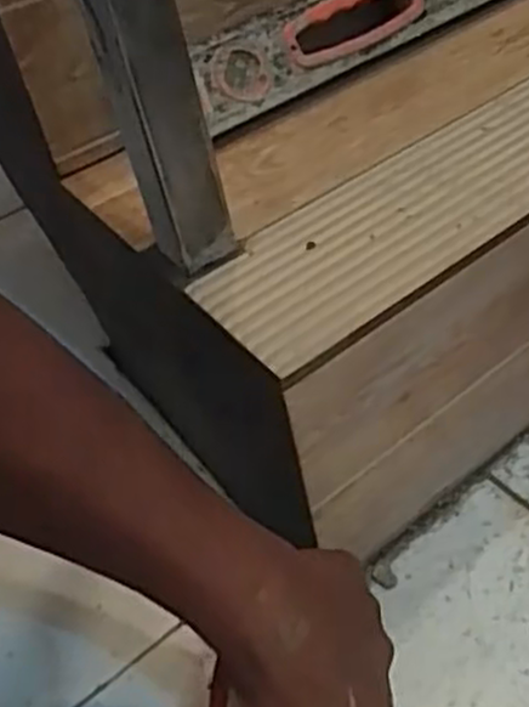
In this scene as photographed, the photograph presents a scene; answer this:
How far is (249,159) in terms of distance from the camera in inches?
22.00

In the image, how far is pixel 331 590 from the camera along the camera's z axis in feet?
1.39

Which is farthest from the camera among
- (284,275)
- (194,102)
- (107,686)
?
(107,686)

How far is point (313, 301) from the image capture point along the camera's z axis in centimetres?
45.6

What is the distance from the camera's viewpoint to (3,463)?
36.9 cm

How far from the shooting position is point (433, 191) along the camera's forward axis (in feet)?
1.66

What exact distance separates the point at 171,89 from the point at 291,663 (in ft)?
0.86

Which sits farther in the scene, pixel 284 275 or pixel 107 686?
pixel 107 686

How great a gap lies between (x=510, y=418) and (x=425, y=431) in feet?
0.31

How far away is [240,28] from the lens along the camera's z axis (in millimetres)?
570

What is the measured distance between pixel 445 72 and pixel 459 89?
2.6 cm

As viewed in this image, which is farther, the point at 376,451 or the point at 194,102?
the point at 376,451

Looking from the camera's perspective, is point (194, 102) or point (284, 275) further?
point (284, 275)

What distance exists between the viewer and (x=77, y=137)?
1.850ft

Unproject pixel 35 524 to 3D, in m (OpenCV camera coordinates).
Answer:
(-0.092, 0.068, 0.386)

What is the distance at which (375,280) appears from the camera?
459mm

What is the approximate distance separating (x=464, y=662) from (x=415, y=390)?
0.512 feet

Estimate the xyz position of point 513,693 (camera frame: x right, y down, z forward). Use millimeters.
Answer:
(138, 184, 499)

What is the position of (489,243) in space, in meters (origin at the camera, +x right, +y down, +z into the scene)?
(0.124, -0.060, 0.470)

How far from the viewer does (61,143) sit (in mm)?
559

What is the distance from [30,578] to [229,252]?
0.27 meters

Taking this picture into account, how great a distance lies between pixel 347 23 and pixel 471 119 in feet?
0.40

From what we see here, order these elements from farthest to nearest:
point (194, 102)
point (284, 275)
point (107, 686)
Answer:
point (107, 686), point (284, 275), point (194, 102)
